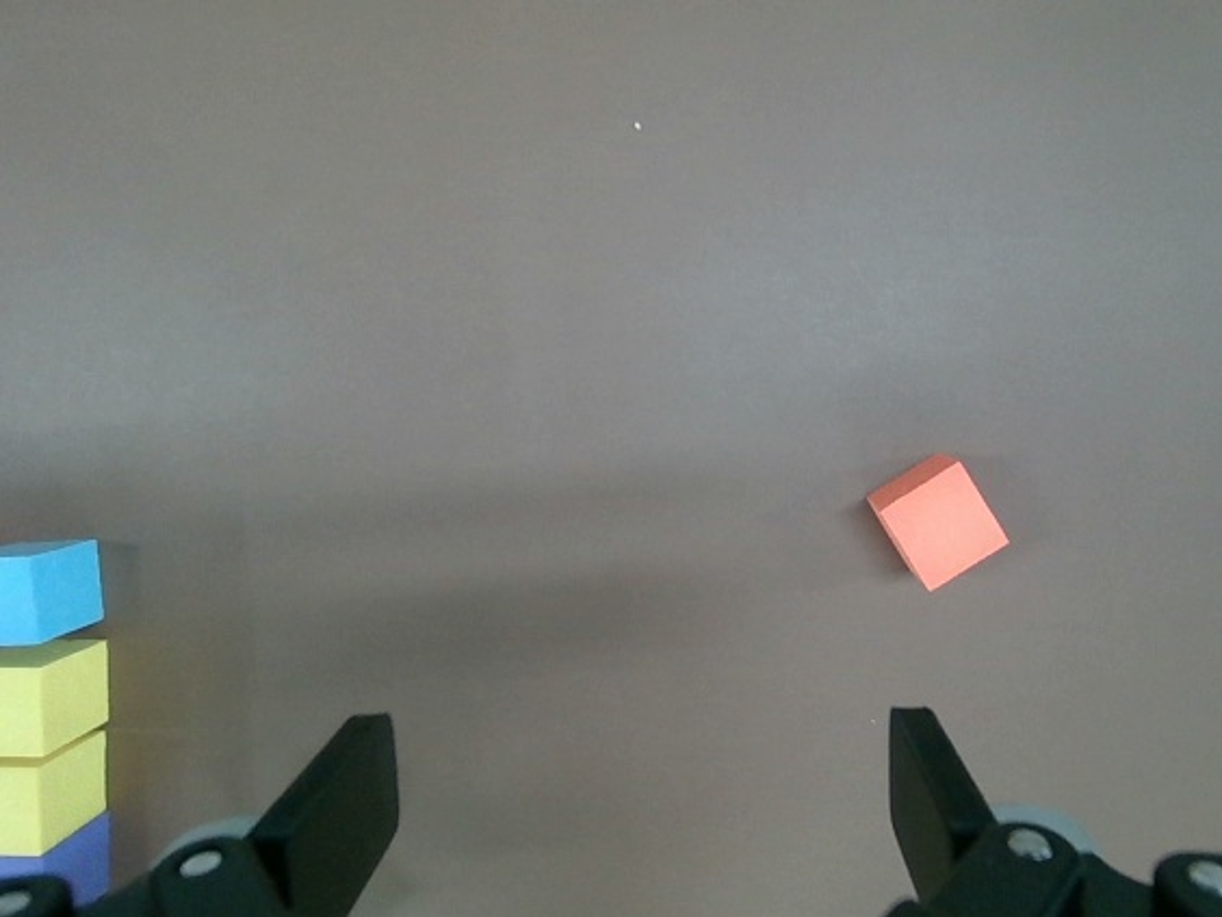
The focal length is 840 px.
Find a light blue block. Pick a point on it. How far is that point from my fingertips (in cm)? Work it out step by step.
Where the fingertips would meet: at (643, 725), depth ≈ 16.4 cm
Light blue block: at (50, 579), depth ≈ 55.6 cm
Ahead = object depth - fingertip depth = 55.6 - 16.4 = 39.2 cm
Right of the fingertips ≈ -42.3 cm
Down from the fingertips ≈ 4.8 cm
Distance = sqrt(ahead^2 + right^2 + down^2) = sqrt(39.2^2 + (-42.3)^2 + 4.8^2) = 57.9 cm
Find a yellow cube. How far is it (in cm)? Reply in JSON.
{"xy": [55, 794], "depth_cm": 56.4}
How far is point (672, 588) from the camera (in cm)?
59.5
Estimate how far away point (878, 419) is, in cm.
58.6
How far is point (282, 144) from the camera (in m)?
0.585
